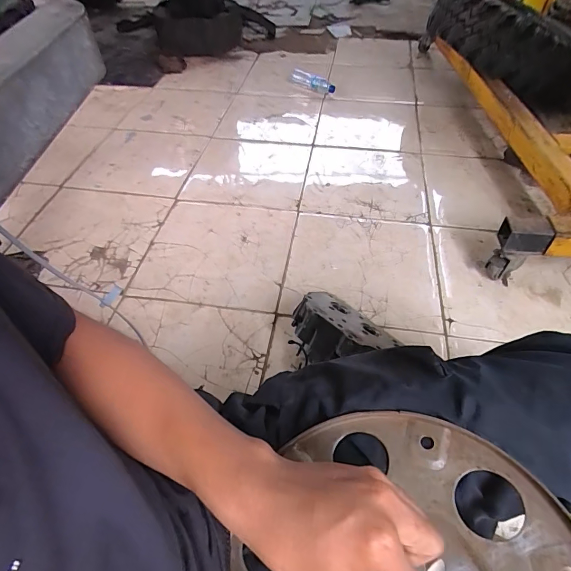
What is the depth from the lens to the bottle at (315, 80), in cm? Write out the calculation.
Opposite edges: (291, 73), (335, 91)
Actual size parallel to the image plane ≈ 21.1 cm
Size in pixels = √((335 − 291)² + (91 − 73)²) = 48 px
Focal length ≈ 380 px
Distance from the camera = focal length × actual size ÷ size in pixels = 380 × 21.1 ÷ 48 = 167.0 cm
